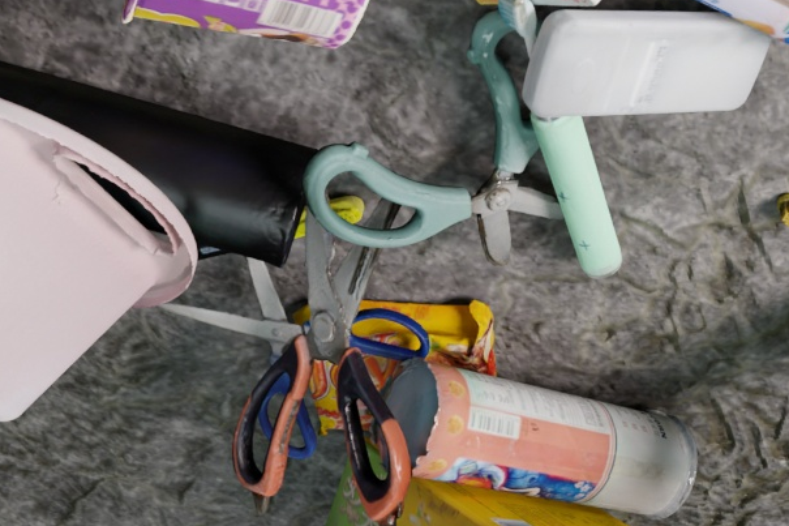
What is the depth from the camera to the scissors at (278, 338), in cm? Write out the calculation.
Edge pixels: (172, 303), (306, 458)
Real size parallel to the image plane: about 12.6 cm
Apparent size = sqrt((306 - 172)^2 + (458 - 303)^2) = 205 px
Focal length: about 1200 px
Distance = focal length * real size / apparent size = 1200 * 12.6 / 205 = 73.8 cm
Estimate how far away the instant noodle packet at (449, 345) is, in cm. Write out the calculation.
Edge pixels: (309, 381), (494, 317)
Real size parallel to the image plane: about 12.7 cm
Apparent size = sqrt((494 - 309)^2 + (381 - 317)^2) = 196 px
Distance = focal length * real size / apparent size = 1200 * 12.7 / 196 = 77.8 cm
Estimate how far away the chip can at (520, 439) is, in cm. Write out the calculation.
Edge pixels: (381, 395), (697, 466)
Real size parallel to the image plane: about 20.5 cm
Apparent size = sqrt((697 - 381)^2 + (466 - 395)^2) = 324 px
Distance = focal length * real size / apparent size = 1200 * 20.5 / 324 = 75.9 cm
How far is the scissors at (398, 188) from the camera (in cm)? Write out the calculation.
Edge pixels: (306, 197), (512, 27)
Real size parallel to the image plane: about 14.3 cm
Apparent size = sqrt((512 - 306)^2 + (197 - 27)^2) = 267 px
Distance = focal length * real size / apparent size = 1200 * 14.3 / 267 = 64.3 cm
